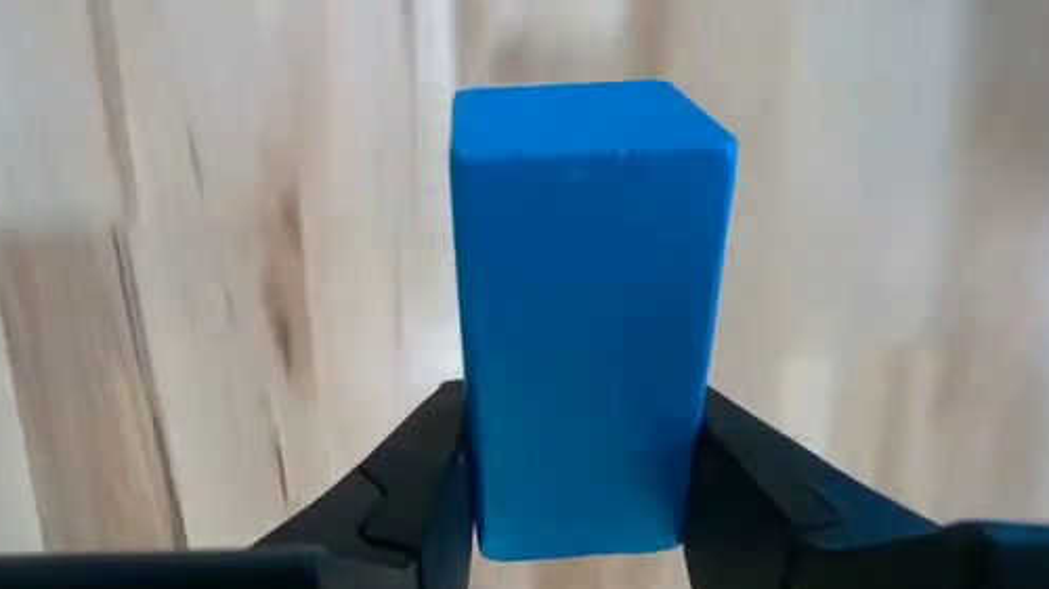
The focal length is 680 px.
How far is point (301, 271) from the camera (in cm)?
18.8
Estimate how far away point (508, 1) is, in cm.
17.5
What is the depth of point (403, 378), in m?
0.195
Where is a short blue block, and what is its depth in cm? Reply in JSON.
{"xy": [594, 164], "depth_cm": 6.9}
